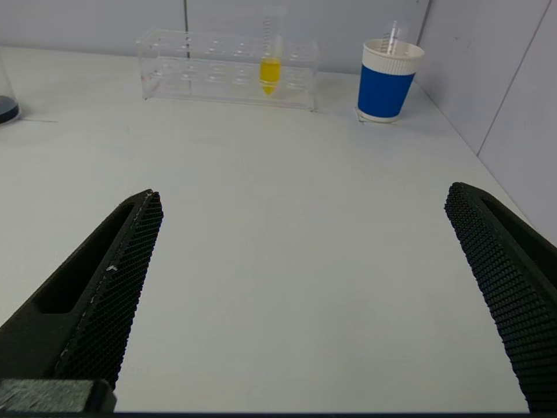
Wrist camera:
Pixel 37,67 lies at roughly 22.7 inches from the camera.
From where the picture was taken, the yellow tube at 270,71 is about 19.8 inches away.
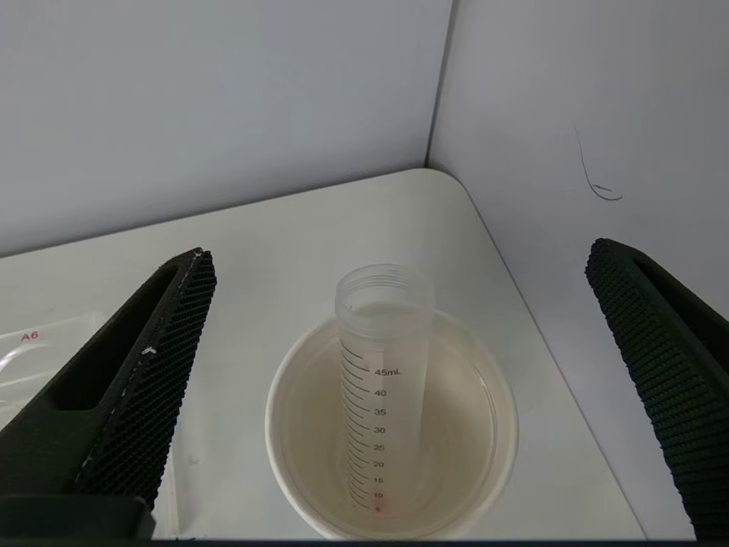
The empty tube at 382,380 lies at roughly 6.5 inches from the camera.
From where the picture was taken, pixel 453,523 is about 5.4 inches away.
